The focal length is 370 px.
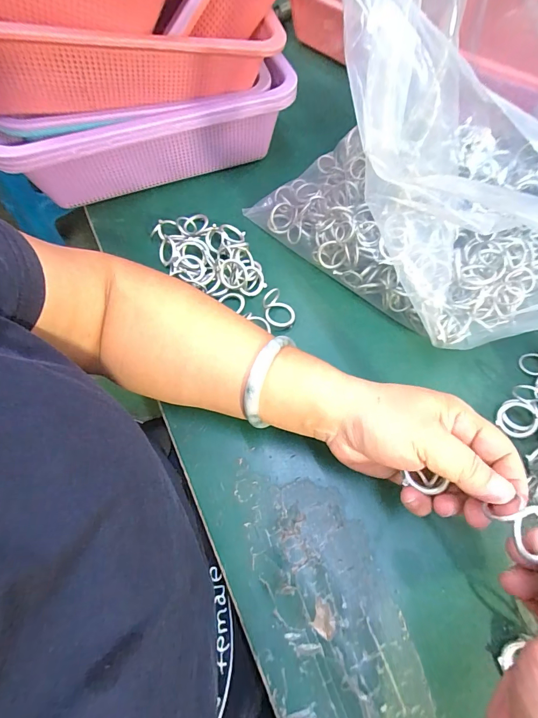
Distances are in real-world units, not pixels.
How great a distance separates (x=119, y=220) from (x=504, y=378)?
0.407 m

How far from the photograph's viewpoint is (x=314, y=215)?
1.158 ft

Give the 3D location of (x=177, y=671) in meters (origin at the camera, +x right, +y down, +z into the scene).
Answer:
(-0.039, 0.136, 0.167)

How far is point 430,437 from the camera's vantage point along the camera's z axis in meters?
0.203

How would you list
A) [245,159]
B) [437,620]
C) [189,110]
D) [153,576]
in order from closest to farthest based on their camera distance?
[153,576] → [437,620] → [189,110] → [245,159]

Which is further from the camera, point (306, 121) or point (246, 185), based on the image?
point (306, 121)

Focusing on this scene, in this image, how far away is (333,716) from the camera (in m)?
0.223

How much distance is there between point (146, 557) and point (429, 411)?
0.164m

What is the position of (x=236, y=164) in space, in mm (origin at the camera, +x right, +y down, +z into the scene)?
(-37, -226, 418)

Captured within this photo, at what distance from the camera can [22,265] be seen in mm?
195

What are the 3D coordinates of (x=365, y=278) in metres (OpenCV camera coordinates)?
(0.090, -0.075, 0.335)

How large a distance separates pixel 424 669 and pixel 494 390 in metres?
0.207

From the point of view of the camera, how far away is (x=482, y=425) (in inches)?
8.61

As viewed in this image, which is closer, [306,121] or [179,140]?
[179,140]

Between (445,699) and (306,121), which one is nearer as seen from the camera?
(445,699)

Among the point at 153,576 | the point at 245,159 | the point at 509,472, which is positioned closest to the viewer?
the point at 153,576

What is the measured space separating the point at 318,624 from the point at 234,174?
0.431 meters

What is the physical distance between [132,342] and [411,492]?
208mm

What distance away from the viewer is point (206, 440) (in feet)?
0.961

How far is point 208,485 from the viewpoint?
27.8 centimetres

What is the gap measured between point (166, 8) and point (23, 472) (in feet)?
1.057

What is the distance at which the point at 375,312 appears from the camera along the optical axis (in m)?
0.339

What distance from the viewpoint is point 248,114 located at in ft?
1.119
